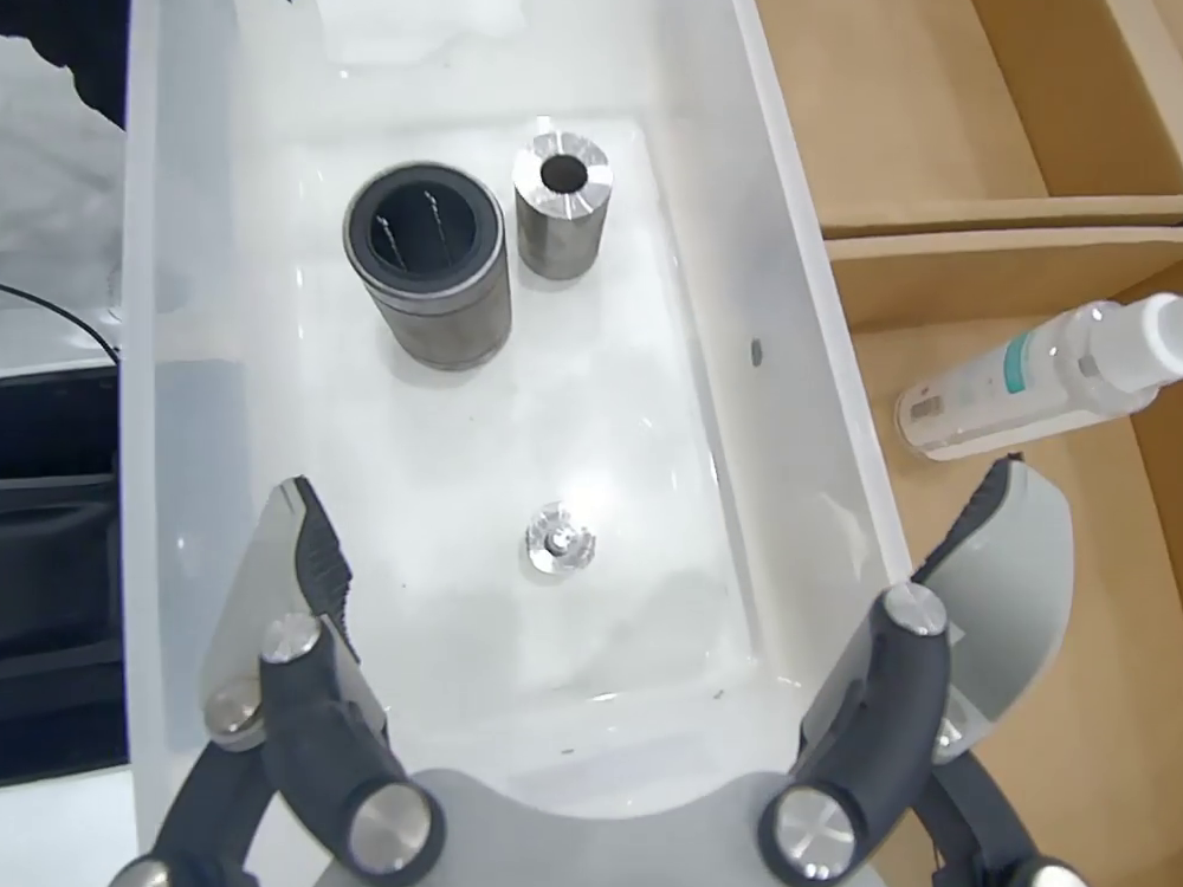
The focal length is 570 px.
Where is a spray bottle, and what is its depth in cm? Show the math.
Location: (1097, 362)
Endpoints: (1073, 310), (1109, 418)
Size in pixels = √((1109 − 1073)² + (418 − 310)²) = 114 px
True size ≈ 3.7 cm
Depth = focal length × true size ÷ size in pixels = 570 × 3.7 ÷ 114 = 18.5 cm
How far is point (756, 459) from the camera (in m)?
0.22
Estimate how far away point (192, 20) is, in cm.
17.9
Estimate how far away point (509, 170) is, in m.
0.27
